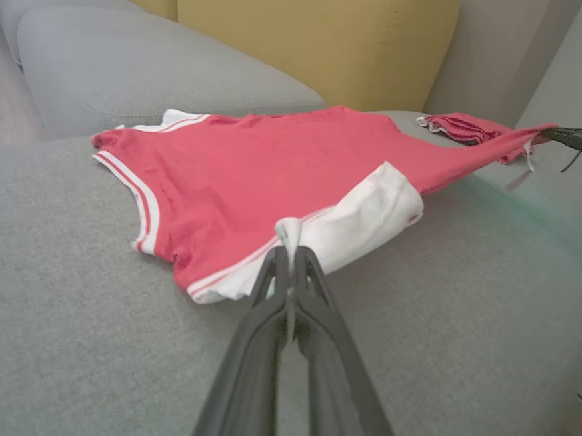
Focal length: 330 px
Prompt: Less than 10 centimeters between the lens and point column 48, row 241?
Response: No

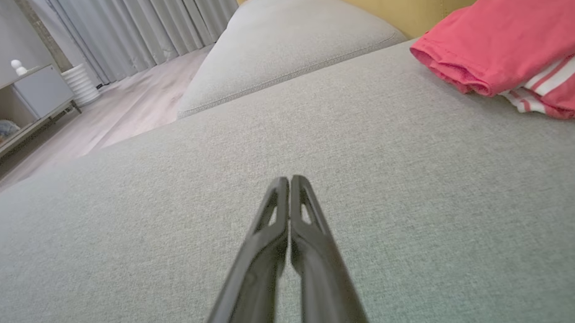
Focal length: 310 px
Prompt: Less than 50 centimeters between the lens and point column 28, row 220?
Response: Yes

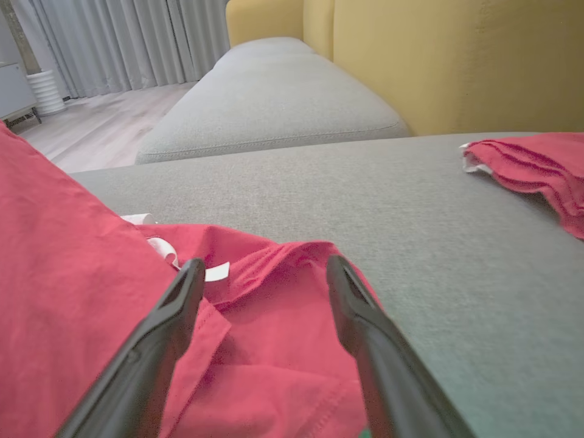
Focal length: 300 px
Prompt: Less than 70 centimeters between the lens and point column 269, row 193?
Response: Yes

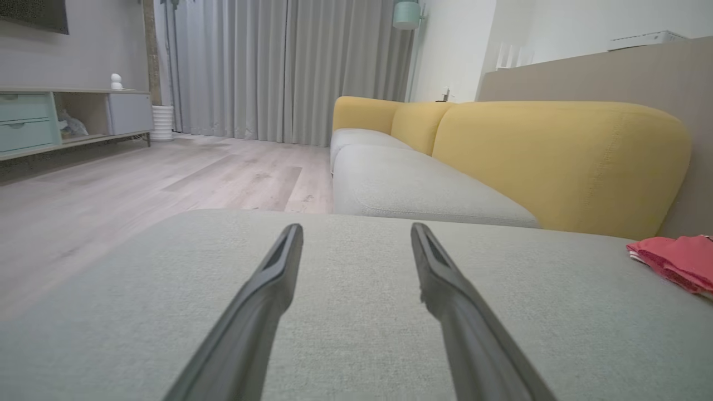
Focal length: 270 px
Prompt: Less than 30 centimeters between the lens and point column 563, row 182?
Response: No

